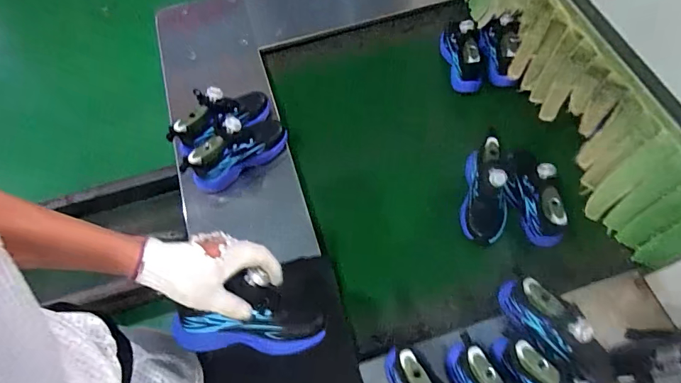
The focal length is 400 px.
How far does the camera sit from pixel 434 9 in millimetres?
1057

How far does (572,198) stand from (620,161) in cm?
11.8

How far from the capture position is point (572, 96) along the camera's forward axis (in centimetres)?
73.8

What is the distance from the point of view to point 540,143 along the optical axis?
86.2 centimetres

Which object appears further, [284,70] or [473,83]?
[284,70]

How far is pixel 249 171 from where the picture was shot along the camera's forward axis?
0.858 meters

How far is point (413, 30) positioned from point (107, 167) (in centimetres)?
219.5

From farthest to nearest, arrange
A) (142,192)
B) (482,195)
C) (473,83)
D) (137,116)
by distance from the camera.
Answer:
1. (137,116)
2. (142,192)
3. (473,83)
4. (482,195)

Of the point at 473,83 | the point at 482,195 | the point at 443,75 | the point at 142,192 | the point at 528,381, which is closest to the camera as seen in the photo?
the point at 528,381

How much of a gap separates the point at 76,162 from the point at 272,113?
2.039 m

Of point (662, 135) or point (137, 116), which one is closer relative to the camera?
point (662, 135)

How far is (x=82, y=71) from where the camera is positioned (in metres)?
2.292

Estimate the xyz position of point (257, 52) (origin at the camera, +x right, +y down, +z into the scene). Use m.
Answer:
(-0.210, -0.353, 1.036)

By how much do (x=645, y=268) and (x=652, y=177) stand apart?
0.169m

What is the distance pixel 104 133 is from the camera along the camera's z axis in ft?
7.952

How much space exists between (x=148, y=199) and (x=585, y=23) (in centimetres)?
131.9

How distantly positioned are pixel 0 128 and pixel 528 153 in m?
2.706

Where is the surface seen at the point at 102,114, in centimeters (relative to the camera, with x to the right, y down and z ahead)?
(-138.0, -44.2, 237.1)

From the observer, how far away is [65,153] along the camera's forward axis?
2404 mm

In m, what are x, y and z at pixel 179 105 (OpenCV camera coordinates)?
(-0.463, -0.247, 1.174)

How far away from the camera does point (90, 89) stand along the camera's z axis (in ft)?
7.606

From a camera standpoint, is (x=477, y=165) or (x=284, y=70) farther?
(x=284, y=70)

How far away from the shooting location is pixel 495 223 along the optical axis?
75.3 cm
